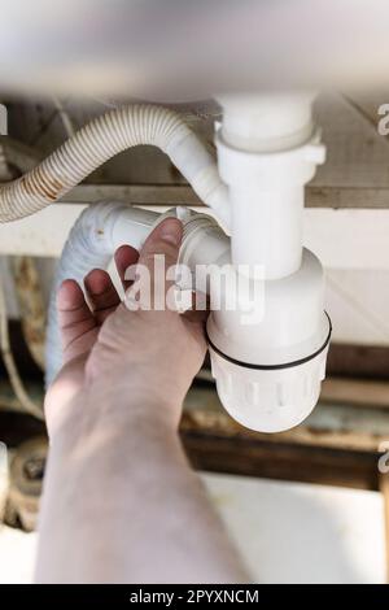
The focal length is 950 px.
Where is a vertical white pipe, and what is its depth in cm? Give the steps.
Position in the image: (267, 177)
Edges: (267, 278), (269, 95)
Apparent size = √((269 - 267)² + (278 - 95)²) = 183 px
Real size ≈ 10.6 cm
Depth = focal length · real size / apparent size = 950 · 10.6 / 183 = 55.0 cm
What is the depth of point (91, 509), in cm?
54.3
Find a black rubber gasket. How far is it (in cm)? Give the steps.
Position in the image: (272, 366)
Edges: (217, 353), (326, 347)
Apparent size = √((326 - 217)² + (353 - 347)²) = 109 px
Real size ≈ 7.2 cm
Depth = focal length · real size / apparent size = 950 · 7.2 / 109 = 62.8 cm
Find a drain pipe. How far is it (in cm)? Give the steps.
Position in the image: (272, 248)
Edges: (270, 95), (272, 430)
Apparent size = √((272 - 270)² + (430 - 95)²) = 335 px
Real size ≈ 21.3 cm
Depth = focal length · real size / apparent size = 950 · 21.3 / 335 = 60.4 cm
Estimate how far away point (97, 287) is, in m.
0.77
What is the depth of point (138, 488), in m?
0.54
